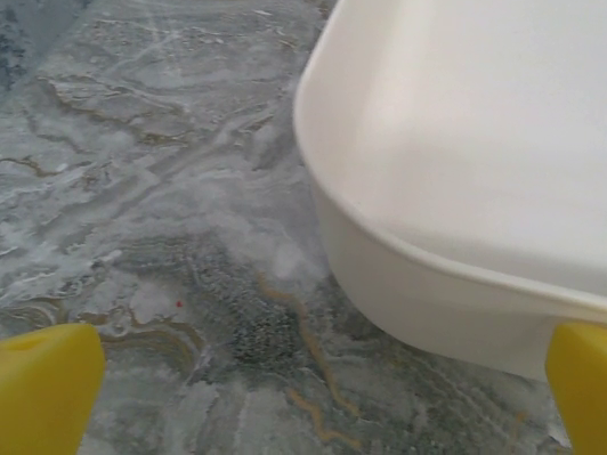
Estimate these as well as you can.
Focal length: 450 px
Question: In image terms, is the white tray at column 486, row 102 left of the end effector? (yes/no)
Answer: No

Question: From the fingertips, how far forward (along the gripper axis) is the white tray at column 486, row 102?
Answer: 15 cm

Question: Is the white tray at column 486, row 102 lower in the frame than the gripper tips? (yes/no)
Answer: No

